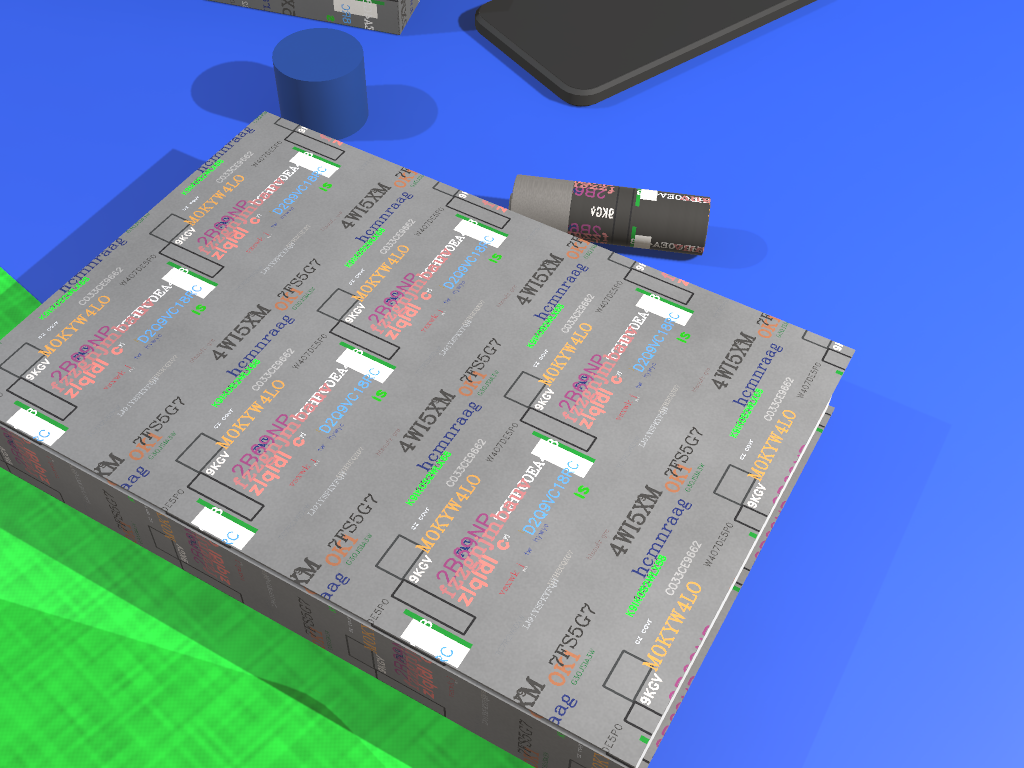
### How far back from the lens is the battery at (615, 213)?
Roughly 43.0cm

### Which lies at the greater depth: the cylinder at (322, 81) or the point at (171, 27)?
The point at (171, 27)

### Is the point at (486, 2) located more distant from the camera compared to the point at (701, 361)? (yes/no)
Yes

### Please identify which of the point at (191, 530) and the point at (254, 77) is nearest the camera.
The point at (191, 530)

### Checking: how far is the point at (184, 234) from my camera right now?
Roughly 40.0cm

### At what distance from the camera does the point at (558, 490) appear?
Roughly 33.8cm

